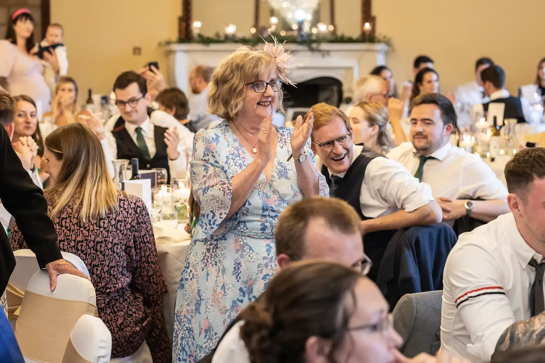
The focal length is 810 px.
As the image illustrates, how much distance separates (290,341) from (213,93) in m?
1.58

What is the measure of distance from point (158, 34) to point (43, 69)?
8.57 ft

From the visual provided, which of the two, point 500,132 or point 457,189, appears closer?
point 457,189

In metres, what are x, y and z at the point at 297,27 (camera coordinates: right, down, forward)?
(0.32, -2.03, 10.64)

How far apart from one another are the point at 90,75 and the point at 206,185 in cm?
880

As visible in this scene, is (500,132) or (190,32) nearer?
(500,132)

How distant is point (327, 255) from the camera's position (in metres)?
1.73

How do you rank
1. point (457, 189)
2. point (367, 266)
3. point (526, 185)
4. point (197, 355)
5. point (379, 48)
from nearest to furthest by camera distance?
point (367, 266) → point (526, 185) → point (197, 355) → point (457, 189) → point (379, 48)

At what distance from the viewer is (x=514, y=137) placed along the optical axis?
20.4 feet

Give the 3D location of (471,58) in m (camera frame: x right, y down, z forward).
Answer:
(2.65, -1.64, 10.73)

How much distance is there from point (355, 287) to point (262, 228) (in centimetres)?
143

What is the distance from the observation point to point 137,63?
11036mm

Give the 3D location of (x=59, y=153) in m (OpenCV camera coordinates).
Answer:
(-0.89, -0.12, 3.37)

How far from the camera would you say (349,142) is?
138 inches

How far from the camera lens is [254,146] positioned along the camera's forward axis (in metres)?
2.74

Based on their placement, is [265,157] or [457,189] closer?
[265,157]

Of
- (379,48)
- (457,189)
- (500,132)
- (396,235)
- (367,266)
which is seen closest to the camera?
(367,266)

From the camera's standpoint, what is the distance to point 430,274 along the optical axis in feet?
10.5

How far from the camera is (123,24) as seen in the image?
10.9 m

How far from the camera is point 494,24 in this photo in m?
10.7

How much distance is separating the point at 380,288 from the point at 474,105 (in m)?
5.60

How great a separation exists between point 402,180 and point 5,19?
28.4 feet

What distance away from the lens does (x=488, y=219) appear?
4.09m
